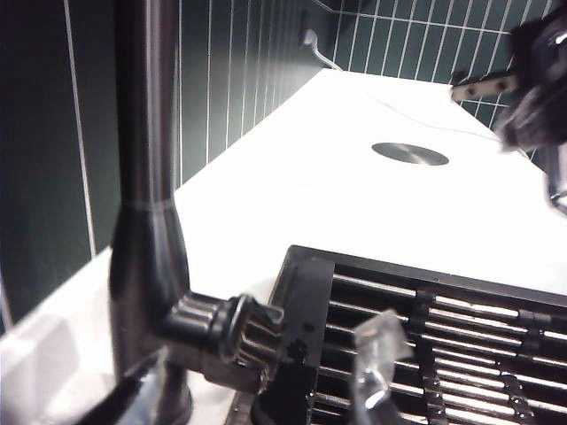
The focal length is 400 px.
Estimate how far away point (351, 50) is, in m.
1.890
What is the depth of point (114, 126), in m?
0.288
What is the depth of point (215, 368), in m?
0.195
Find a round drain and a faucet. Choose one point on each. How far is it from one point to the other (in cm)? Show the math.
Round drain: at (402, 152), depth ~ 89.9 cm
Faucet: at (172, 329), depth ~ 19.8 cm
Offset across the image ~ 36.3 cm
Depth offset = 89.9 - 19.8 = 70.1 cm
Distance = sqrt(offset across the image**2 + depth offset**2) = sqrt(36.3**2 + 70.1**2) = 78.9 cm
